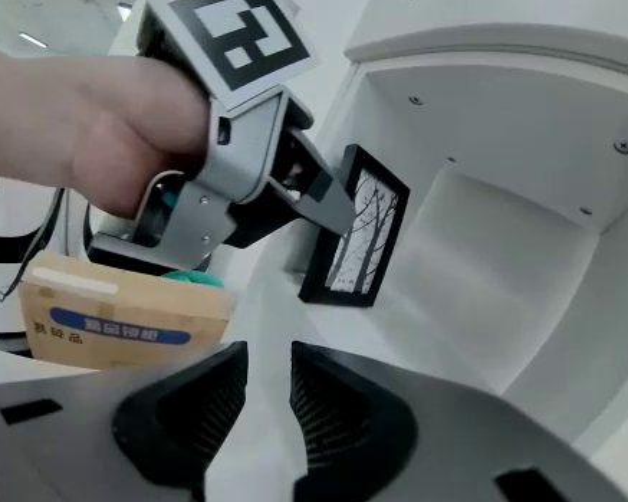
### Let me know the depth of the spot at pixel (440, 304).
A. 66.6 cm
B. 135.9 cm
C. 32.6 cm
C

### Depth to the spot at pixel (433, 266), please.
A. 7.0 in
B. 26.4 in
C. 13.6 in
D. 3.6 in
C

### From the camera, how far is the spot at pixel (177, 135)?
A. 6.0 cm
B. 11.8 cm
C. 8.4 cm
C

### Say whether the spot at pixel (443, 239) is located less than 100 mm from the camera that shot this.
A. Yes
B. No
B

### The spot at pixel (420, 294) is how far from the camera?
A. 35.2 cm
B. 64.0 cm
A

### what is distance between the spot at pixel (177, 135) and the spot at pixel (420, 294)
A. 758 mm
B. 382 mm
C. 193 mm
B

